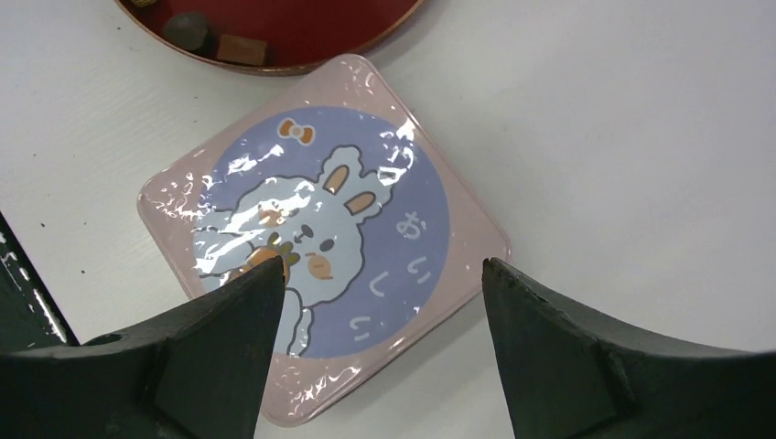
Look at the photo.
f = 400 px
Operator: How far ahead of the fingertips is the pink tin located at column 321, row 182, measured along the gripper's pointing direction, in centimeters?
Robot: About 10.0 cm, forward only.
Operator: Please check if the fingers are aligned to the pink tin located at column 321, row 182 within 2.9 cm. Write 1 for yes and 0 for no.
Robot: 0
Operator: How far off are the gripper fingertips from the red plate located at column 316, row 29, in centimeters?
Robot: Something like 25.7 cm.
